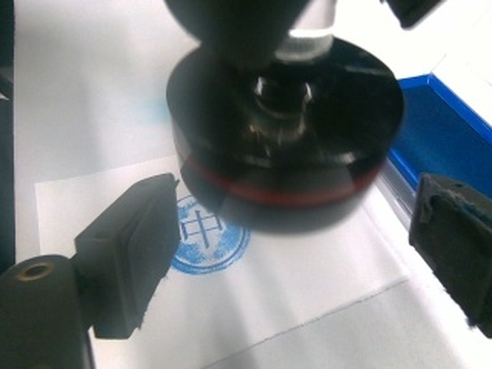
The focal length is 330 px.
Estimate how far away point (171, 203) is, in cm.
9.3
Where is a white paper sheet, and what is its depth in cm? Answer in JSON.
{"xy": [299, 275], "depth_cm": 15.0}
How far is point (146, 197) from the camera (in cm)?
8.2
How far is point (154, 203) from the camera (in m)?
0.08
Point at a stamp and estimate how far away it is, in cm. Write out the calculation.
Position in the image: (212, 243)
Edge pixels: (183, 271), (216, 217)
Apparent size = √((216 - 183)² + (271 - 217)²) = 63 px
Physical size ≈ 3.0 cm
Depth = focal length · physical size / apparent size = 330 · 3.0 / 63 = 15.7 cm
